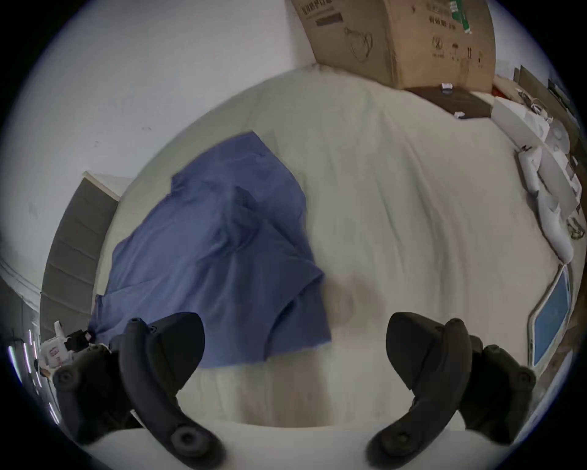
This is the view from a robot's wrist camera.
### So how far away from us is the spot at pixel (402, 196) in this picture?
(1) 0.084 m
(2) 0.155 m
2

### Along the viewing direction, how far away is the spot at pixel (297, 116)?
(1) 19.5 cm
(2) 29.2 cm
2

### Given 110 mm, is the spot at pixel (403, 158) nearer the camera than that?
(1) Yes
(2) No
2

